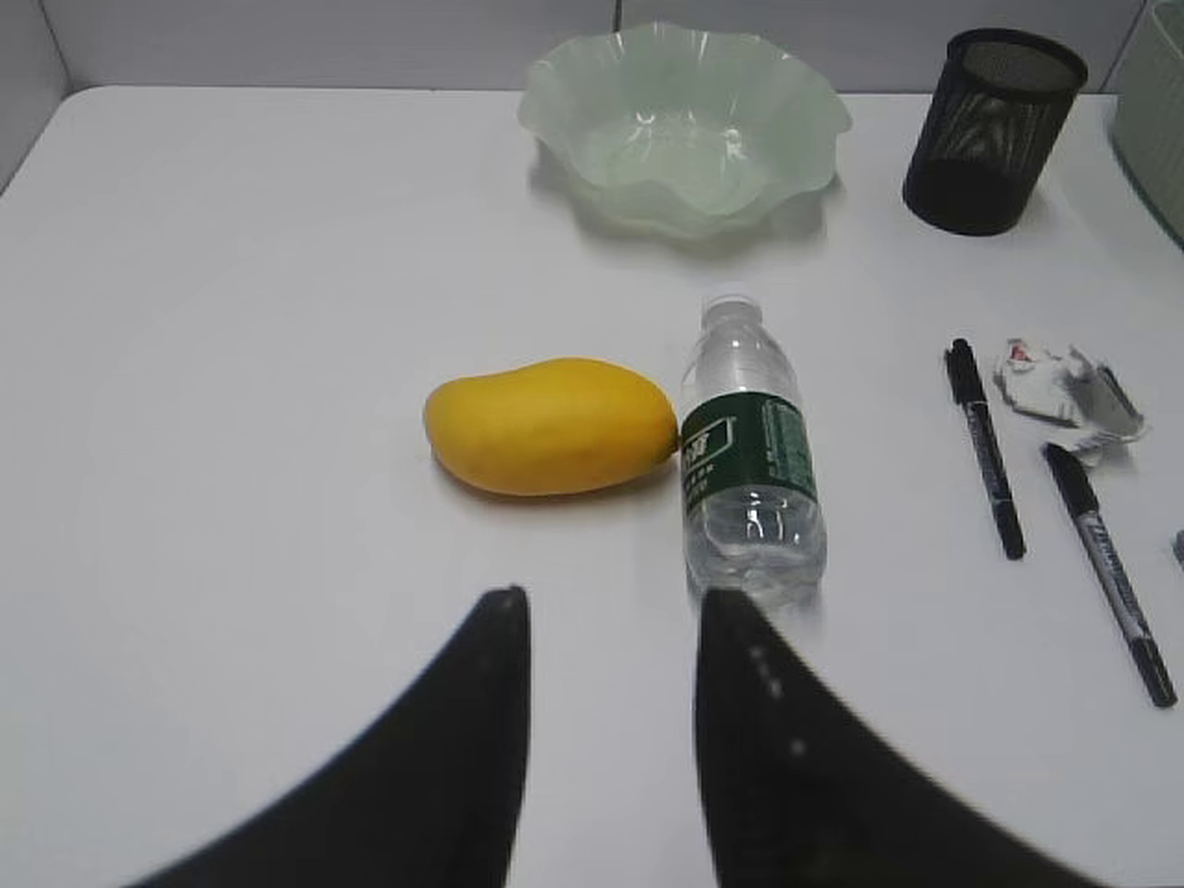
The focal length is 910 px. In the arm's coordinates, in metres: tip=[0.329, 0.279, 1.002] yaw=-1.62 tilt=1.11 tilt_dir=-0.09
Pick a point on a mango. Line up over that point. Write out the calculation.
Mango: at (550, 426)
Going straight down, the gripper lands: below the picture
Offset right in the picture ≈ -0.009 m
Offset up in the picture ≈ 0.214 m
Picture right, in the arm's axes = (cos(yaw), sin(yaw)) = (cos(-1.62), sin(-1.62)) = (-0.049, -0.999)
Picture up, in the arm's axes = (-sin(yaw), cos(yaw)) = (0.999, -0.049)
Move = offset right × picture right + offset up × picture up = -0.009 × (-0.049, -0.999) + 0.214 × (0.999, -0.049) = (0.214, -0.001) m
Target = tip + move = (0.329, 0.279) + (0.214, -0.001) = (0.543, 0.278) m
Length of the move = √(0.214² + (-0.001)²) = 0.214 m
Lined up before the move (within 0.02 m)? 0.214 ≥ 0.02, so no
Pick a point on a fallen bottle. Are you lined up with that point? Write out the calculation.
Fallen bottle: at (750, 472)
Going straight down, the gripper lands: below the picture
Offset right in the picture ≈ 0.077 m
Offset up in the picture ≈ 0.186 m
Picture right, in the arm's axes = (cos(yaw), sin(yaw)) = (cos(-1.62), sin(-1.62)) = (-0.049, -0.999)
Picture up, in the arm's axes = (-sin(yaw), cos(yaw)) = (0.999, -0.049)
Move = offset right × picture right + offset up × picture up = 0.077 × (-0.049, -0.999) + 0.186 × (0.999, -0.049) = (0.182, -0.086) m
Target = tip + move = (0.329, 0.279) + (0.182, -0.086) = (0.511, 0.193) m
Length of the move = √(0.182² + (-0.086)²) = 0.201 m
Lined up (within 0.02 m)? 0.201 ≥ 0.02, so no
